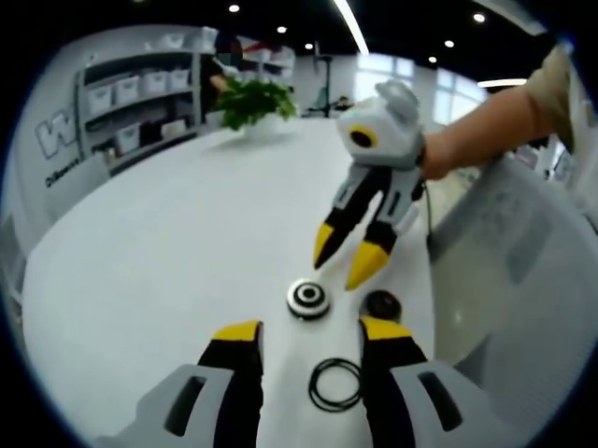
- I'd like to know the width of the small wheel at pixel (308, 301). Give it in mm. A rough figure will do.
- Width-wise, the small wheel at pixel (308, 301) comes in at 40 millimetres.
- Which is farther out, the green plant at pixel (252, 100) or the small wheel at pixel (308, 301)?
- Of the green plant at pixel (252, 100) and the small wheel at pixel (308, 301), the more distant from the viewpoint is the green plant.
